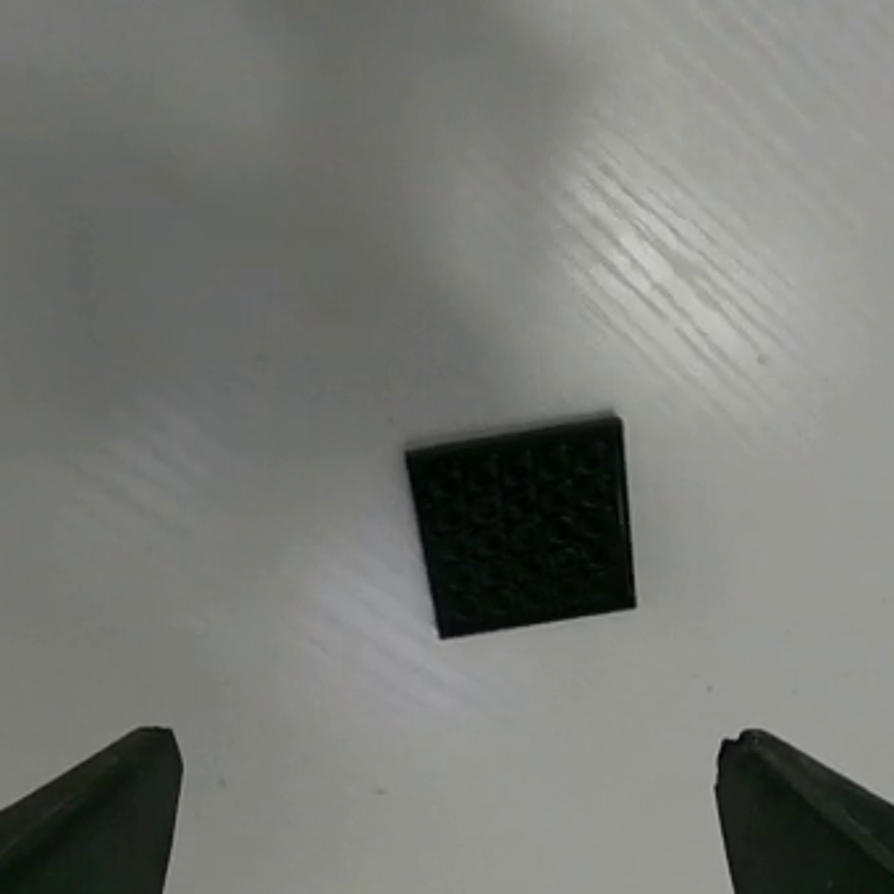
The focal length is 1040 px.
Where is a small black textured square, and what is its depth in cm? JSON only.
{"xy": [523, 523], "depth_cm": 23.3}
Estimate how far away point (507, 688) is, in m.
0.261
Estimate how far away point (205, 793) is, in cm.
27.0
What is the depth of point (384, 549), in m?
0.238
